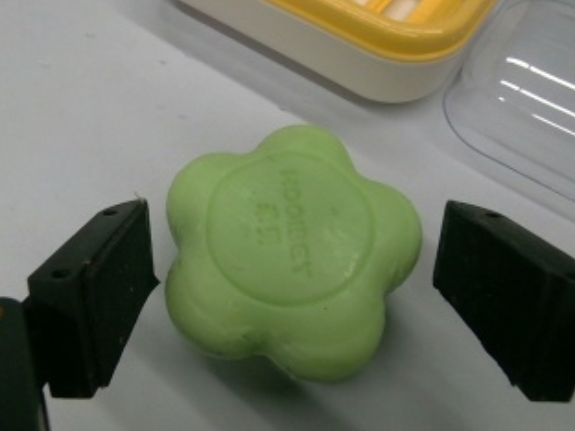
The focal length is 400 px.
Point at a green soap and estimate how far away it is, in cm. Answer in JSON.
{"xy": [295, 232], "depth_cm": 9.1}
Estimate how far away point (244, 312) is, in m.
0.09
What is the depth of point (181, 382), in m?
0.11
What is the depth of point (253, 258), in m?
0.09
